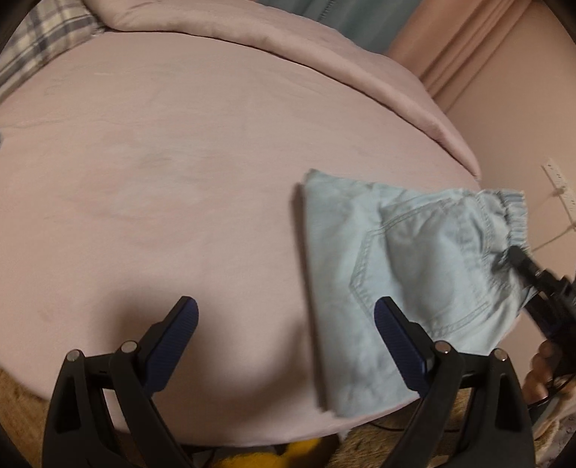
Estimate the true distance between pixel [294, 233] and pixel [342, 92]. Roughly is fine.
0.47 m
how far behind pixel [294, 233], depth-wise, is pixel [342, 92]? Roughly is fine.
0.28 m
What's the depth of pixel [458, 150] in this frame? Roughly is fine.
0.67 m
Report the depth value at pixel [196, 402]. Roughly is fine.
0.11 m
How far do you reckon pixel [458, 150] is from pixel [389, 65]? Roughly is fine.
0.60 m
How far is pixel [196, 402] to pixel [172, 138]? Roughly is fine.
0.24 m
